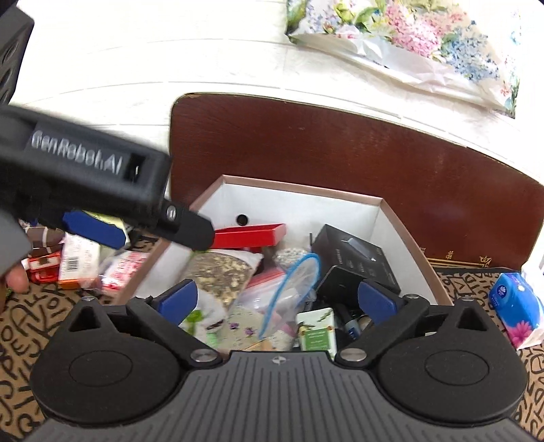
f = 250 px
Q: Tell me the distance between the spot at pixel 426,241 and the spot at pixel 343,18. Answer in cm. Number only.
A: 39.6
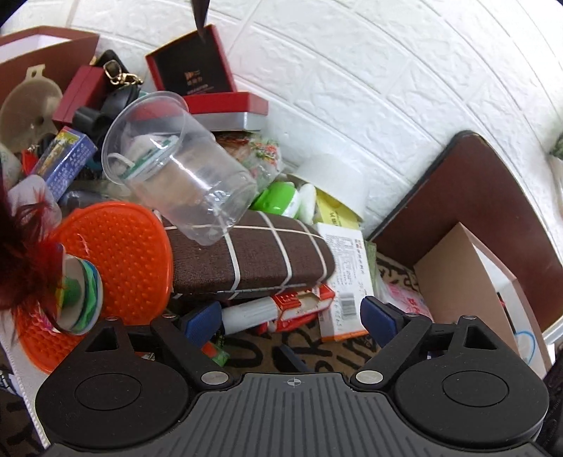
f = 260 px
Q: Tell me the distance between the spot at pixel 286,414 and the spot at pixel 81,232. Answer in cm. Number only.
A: 13.7
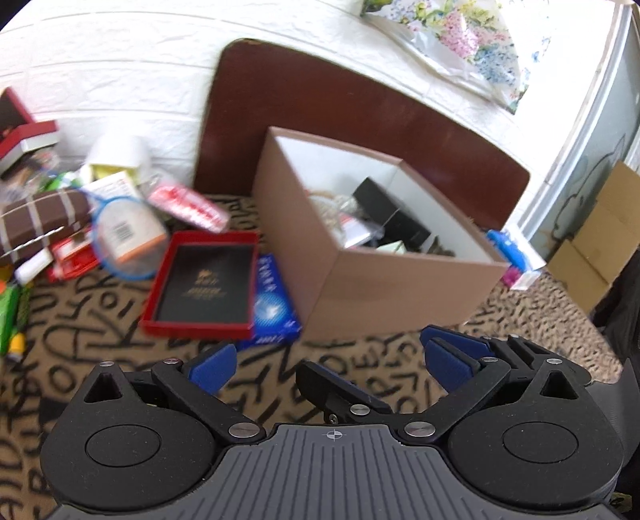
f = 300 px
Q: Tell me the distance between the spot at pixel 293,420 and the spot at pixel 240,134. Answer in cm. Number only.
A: 39.1
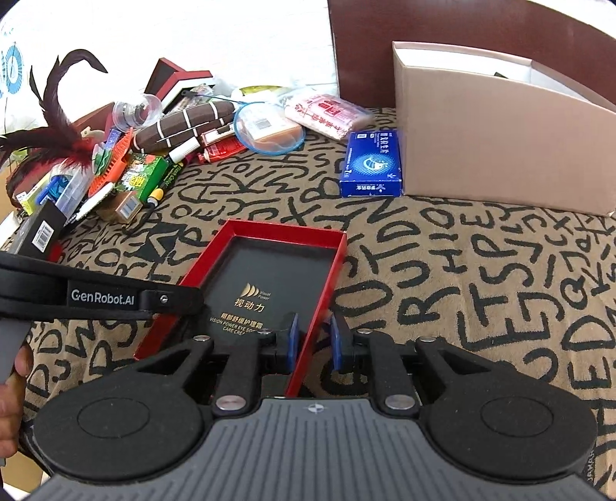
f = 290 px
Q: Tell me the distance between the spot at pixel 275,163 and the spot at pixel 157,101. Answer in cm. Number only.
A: 19.5
